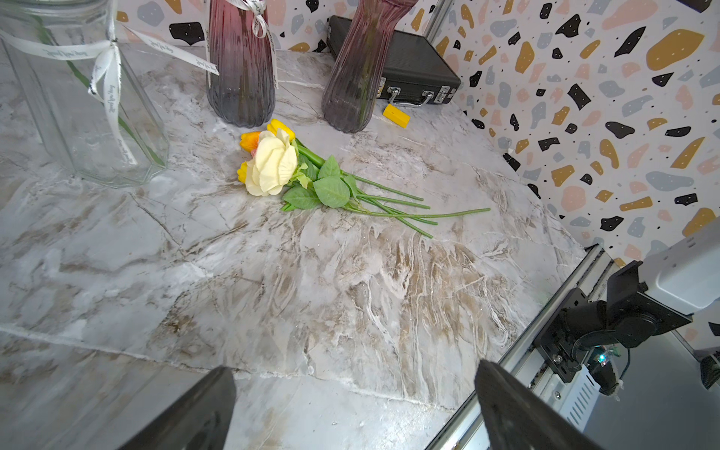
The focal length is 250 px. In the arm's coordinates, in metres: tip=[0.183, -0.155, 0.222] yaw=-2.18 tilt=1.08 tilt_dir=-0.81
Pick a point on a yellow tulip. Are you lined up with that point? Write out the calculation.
Yellow tulip: pixel (243, 167)
Spot straight below the gripper: (283, 398)
Error right in the image: about -0.093 m
Error up in the image: about 0.243 m
Image right, in the arm's axes = (cos(yaw), sin(yaw)) = (cos(-2.18), sin(-2.18)) = (-0.572, -0.820)
Image up, in the arm's axes = (-sin(yaw), cos(yaw)) = (0.820, -0.572)
Move = error right * image right + error up * image up = -0.093 * (-0.572, -0.820) + 0.243 * (0.820, -0.572) = (0.252, -0.063) m
New position = tip + move = (0.183, -0.155) + (0.252, -0.063) = (0.435, -0.218) m
Distance to move = sqrt(0.252^2 + (-0.063)^2) = 0.260 m
Lined up (within 0.02 m)? 0.260 >= 0.02, so no
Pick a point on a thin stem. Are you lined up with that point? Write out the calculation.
Thin stem: pixel (373, 197)
Spot straight below the gripper: (283, 398)
Error right in the image: about 0.109 m
Error up in the image: about 0.276 m
Image right, in the arm's axes = (cos(yaw), sin(yaw)) = (cos(-2.18), sin(-2.18)) = (-0.572, -0.820)
Image up, in the arm's axes = (-sin(yaw), cos(yaw)) = (0.820, -0.572)
Move = error right * image right + error up * image up = 0.109 * (-0.572, -0.820) + 0.276 * (0.820, -0.572) = (0.164, -0.247) m
New position = tip + move = (0.183, -0.155) + (0.164, -0.247) = (0.347, -0.402) m
Distance to move = sqrt(0.164^2 + (-0.247)^2) = 0.296 m
Lined up (within 0.02 m)? 0.296 >= 0.02, so no
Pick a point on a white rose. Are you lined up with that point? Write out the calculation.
White rose: pixel (271, 167)
Spot straight below the gripper: (283, 398)
Error right in the image: about -0.056 m
Error up in the image: about 0.217 m
Image right, in the arm's axes = (cos(yaw), sin(yaw)) = (cos(-2.18), sin(-2.18)) = (-0.572, -0.820)
Image up, in the arm's axes = (-sin(yaw), cos(yaw)) = (0.820, -0.572)
Move = error right * image right + error up * image up = -0.056 * (-0.572, -0.820) + 0.217 * (0.820, -0.572) = (0.210, -0.078) m
New position = tip + move = (0.183, -0.155) + (0.210, -0.078) = (0.393, -0.233) m
Distance to move = sqrt(0.210^2 + (-0.078)^2) = 0.224 m
Lined up (within 0.02 m)? 0.224 >= 0.02, so no
